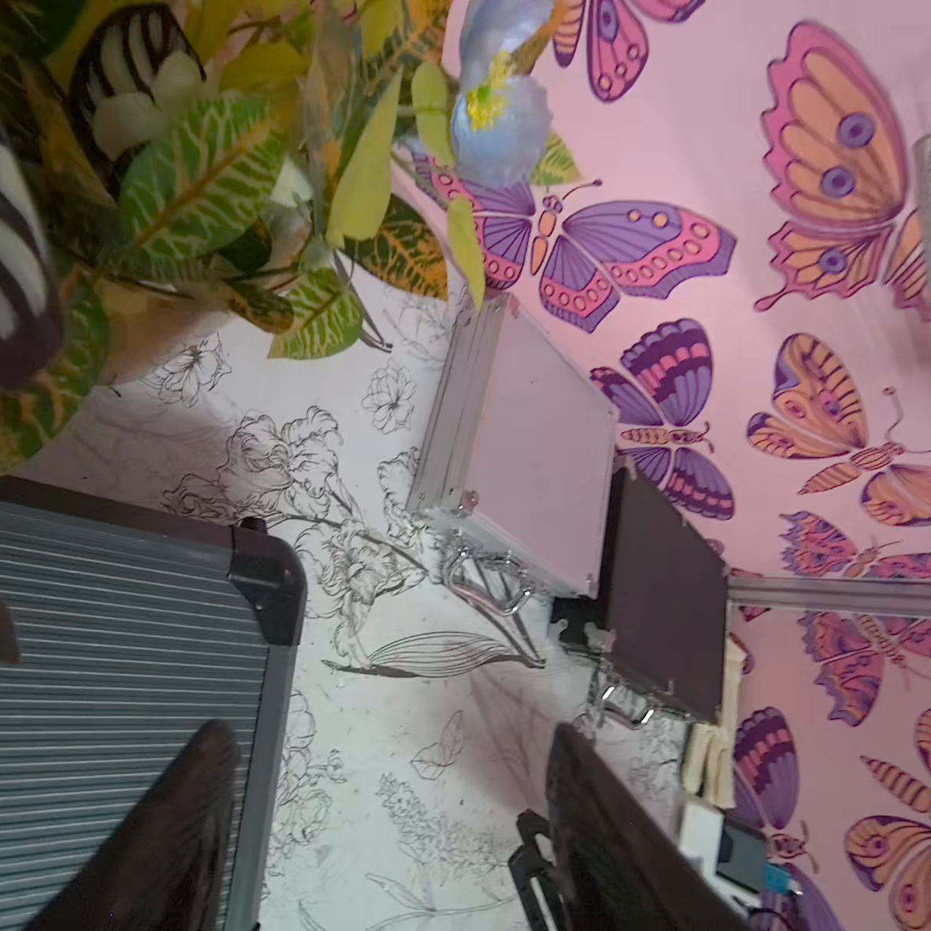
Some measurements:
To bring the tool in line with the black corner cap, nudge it left.
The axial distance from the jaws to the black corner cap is 5.6 inches.
